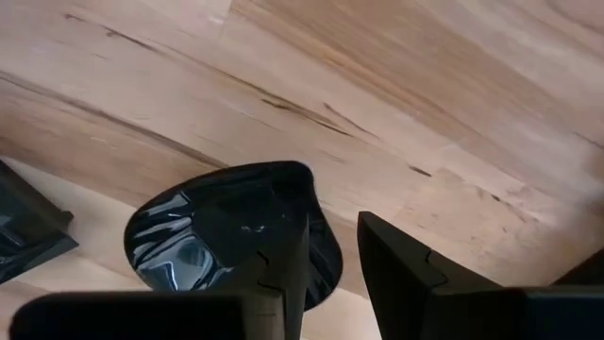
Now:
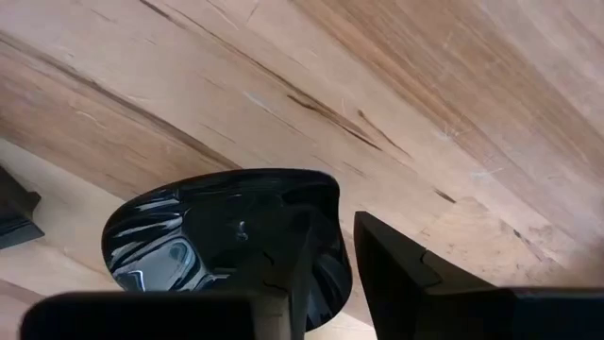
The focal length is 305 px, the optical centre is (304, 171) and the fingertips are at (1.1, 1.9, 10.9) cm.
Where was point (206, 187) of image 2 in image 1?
[202, 188]
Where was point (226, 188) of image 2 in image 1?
[221, 187]
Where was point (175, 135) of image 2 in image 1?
[173, 147]
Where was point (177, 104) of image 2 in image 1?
[172, 120]
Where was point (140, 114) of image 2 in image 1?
[142, 133]
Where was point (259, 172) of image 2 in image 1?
[245, 168]
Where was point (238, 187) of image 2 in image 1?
[231, 185]
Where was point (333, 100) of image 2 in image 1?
[301, 98]
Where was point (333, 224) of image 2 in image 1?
[314, 204]
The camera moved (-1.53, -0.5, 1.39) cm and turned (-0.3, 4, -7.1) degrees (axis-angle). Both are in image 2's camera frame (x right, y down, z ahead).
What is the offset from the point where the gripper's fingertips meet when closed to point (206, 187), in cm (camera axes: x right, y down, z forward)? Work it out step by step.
Match in image 1: (202, 188)
Lens distortion: small
Corrected for the turn = (202, 188) rotated by (0.3, -4, 7.1) degrees = (177, 172)
Shift in x = 177 - 206 = -29 px
Pixels from centre = 177 - 304 = -127 px
Depth = (focal length * move right - pixels from centre * move ahead) / shift = (305 * (-1.53) - (-127) * 1.39) / (-29) = (-466.65 - (-176.53)) / (-29) = -290.12 / (-29) = 10.0 cm
Right of the camera = (x - centre x) * depth / focal length = (206 - 304) * 10.0 / 305 = -3.2 cm
Down from the camera = (y - centre y) * depth / focal length = (187 - 171) * 10.0 / 305 = 0.5 cm
From the fingertips = (right, down, depth) - fingertips = (-3.2, 0.5, 10.0) - (1.1, 1.9, 10.9) = (-4.3, -1.4, -0.9) cm
Between the fingers? maybe
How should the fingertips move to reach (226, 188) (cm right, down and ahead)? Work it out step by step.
Match in image 1: (221, 187)
Lens distortion: small
Corrected for the turn = (221, 187) rotated by (0.3, -4, 7.1) degrees = (196, 174)
Shift in x = 196 - 226 = -30 px
Pixels from centre = 196 - 304 = -108 px
Depth = (focal length * move right - pixels from centre * move ahead) / shift = (305 * (-1.53) - (-108) * 1.39) / (-30) = (-466.65 - (-150.12)) / (-30) = -316.53 / (-30) = 10.6 cm
Right of the camera = (x - centre x) * depth / focal length = (226 - 304) * 10.6 / 305 = -2.7 cm
Down from the camera = (y - centre y) * depth / focal length = (188 - 171) * 10.6 / 305 = 0.6 cm
From the fingertips = (right, down, depth) - fingertips = (-2.7, 0.6, 10.6) - (1.1, 1.9, 10.9) = (-3.8, -1.3, -0.3) cm
Between the fingers? maybe
